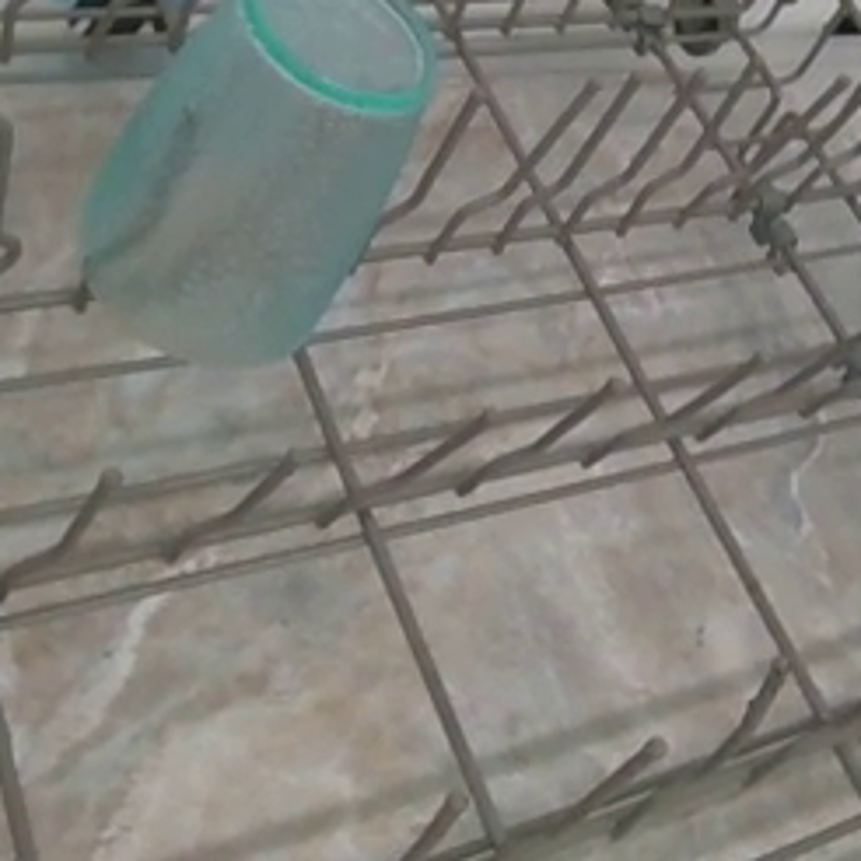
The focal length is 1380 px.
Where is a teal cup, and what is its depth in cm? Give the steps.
Position in the image: (260, 159)
Edge pixels: (156, 88), (376, 231)
Size in the image = √((376 − 156)² + (231 − 88)²) = 262 px
Physical size ≈ 6.8 cm
Distance from the camera = focal length × physical size / size in the image = 1380 × 6.8 / 262 = 35.8 cm
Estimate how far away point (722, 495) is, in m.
0.48
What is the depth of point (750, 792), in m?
0.41
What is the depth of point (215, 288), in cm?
36.3
